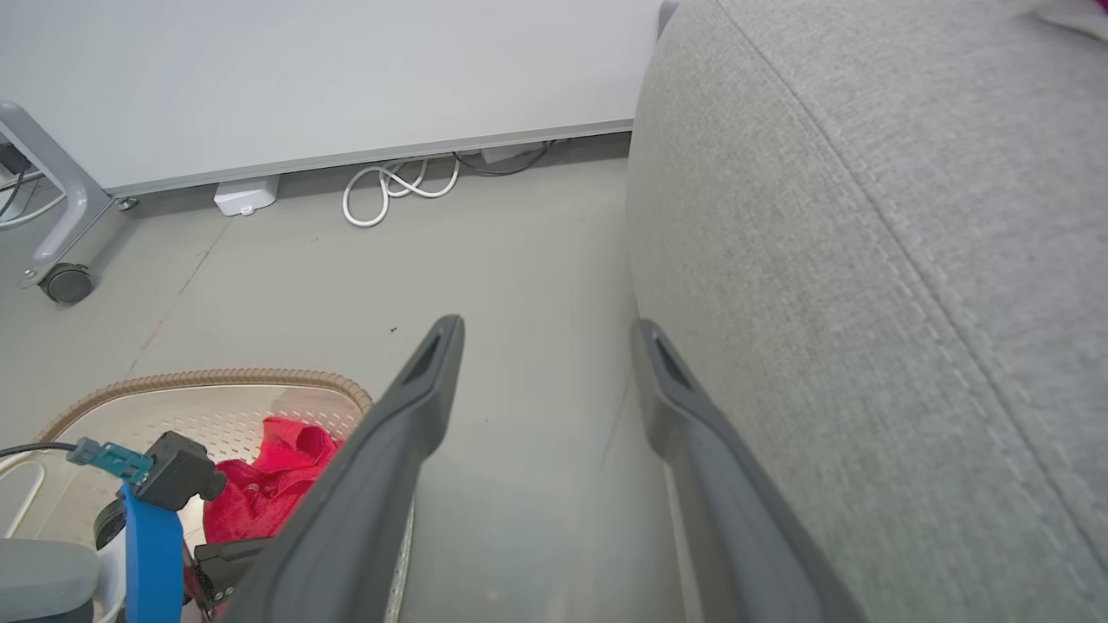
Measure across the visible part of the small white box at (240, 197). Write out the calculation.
Real span ~ 9.8 cm
Edge pixels: (215, 201), (276, 192)
Span in the image = sqrt((276 - 215)**2 + (201 - 192)**2) = 62 px
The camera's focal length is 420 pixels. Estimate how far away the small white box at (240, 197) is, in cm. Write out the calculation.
Distance from the camera = focal length * real span / span in the image = 420 * 9.8 / 62 = 66.4 cm
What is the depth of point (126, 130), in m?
0.597
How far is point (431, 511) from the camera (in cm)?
39.8
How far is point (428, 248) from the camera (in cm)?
61.8
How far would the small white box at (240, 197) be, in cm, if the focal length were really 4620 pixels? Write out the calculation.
Distance from the camera = focal length * real span / span in the image = 4620 * 9.8 / 62 = 730.3 cm
